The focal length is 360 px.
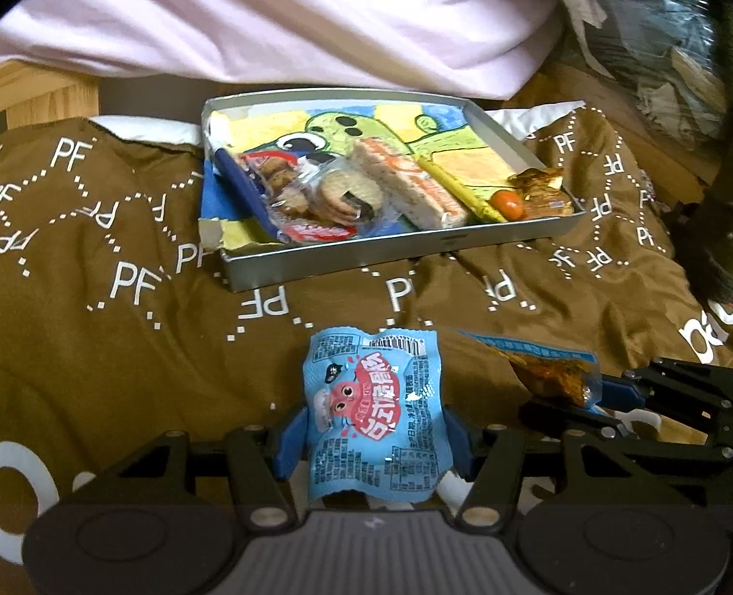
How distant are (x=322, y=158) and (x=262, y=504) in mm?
329

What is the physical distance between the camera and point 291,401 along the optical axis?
0.179m

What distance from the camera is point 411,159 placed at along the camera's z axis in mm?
312

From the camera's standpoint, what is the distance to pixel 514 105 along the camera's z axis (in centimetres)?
50.5

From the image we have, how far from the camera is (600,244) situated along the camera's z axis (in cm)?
35.4

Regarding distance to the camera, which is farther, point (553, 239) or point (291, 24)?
point (553, 239)

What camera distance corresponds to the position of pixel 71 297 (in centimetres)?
15.5

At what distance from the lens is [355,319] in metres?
0.230

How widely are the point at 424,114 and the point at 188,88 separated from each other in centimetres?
29.3

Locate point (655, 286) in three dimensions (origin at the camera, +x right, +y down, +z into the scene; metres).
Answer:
(0.326, -0.019, 0.312)

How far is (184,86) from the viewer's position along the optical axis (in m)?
0.311

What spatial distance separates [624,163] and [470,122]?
217 millimetres

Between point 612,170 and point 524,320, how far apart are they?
0.923ft

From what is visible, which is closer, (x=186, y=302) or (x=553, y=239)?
(x=186, y=302)

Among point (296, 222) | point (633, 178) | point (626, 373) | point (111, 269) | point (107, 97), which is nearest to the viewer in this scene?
point (626, 373)

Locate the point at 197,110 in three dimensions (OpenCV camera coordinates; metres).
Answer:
(-0.190, -0.214, 0.336)

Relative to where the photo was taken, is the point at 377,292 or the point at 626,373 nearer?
the point at 626,373

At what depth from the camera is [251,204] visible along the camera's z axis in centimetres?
23.6

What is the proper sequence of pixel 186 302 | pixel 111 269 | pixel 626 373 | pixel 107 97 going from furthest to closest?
pixel 107 97, pixel 186 302, pixel 111 269, pixel 626 373

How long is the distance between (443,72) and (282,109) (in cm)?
22.0

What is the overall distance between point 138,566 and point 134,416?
12.6cm

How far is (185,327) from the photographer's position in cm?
19.9

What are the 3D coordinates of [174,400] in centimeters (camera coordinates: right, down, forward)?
(-9.6, 5.0, 15.6)
